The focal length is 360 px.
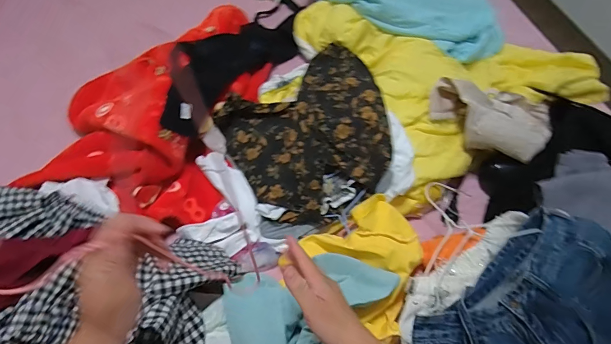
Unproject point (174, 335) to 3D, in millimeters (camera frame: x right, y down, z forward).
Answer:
(-180, 224, 492)

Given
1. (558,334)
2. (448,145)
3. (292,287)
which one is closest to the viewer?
(292,287)

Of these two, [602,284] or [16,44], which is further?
[16,44]

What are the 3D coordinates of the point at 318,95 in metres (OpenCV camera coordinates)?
(0.028, -0.167, 0.785)

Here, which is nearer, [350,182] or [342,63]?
[350,182]

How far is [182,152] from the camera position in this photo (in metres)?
0.76

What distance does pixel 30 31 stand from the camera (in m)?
1.16

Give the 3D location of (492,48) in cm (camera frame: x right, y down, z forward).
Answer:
(47.6, -31.3, 91.0)

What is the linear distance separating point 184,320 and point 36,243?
1.039 feet

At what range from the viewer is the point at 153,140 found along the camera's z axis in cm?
73.4

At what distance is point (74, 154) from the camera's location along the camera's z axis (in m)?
0.79

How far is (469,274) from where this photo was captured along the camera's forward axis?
2.007ft

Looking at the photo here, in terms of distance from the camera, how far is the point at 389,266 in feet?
1.99

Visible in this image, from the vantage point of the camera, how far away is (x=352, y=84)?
2.618 ft

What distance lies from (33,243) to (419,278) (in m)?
0.67

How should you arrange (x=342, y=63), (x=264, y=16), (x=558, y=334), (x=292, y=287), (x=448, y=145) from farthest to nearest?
(x=264, y=16)
(x=342, y=63)
(x=448, y=145)
(x=558, y=334)
(x=292, y=287)

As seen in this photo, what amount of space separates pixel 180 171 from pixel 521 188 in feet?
2.33

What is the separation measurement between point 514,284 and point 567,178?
0.26 m

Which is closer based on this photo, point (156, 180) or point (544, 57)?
point (156, 180)

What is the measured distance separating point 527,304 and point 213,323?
1.648 ft

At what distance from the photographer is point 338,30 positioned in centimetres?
86.5

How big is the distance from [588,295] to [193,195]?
75.2 centimetres

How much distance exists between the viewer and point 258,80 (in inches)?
35.09
